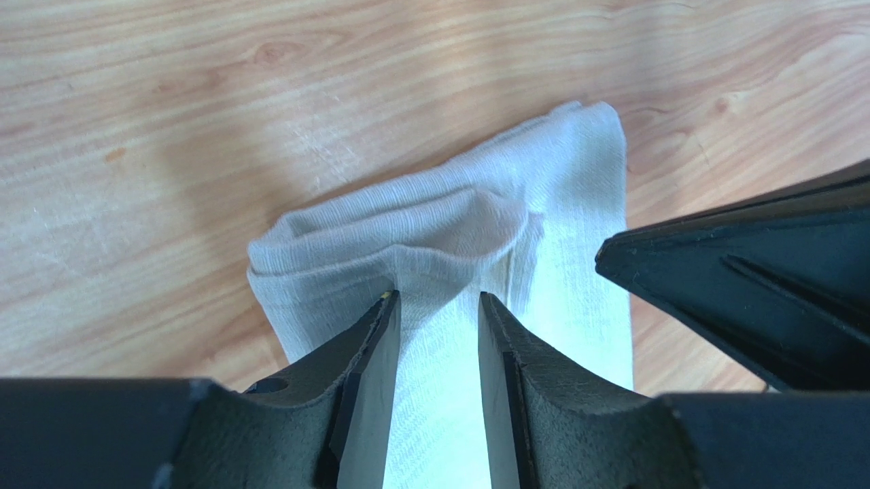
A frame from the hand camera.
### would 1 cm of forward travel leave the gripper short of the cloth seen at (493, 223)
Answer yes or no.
Yes

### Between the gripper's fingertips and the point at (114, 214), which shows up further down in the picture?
The gripper's fingertips

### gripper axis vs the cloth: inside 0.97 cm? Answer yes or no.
No

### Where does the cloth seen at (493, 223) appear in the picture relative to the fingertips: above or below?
Above

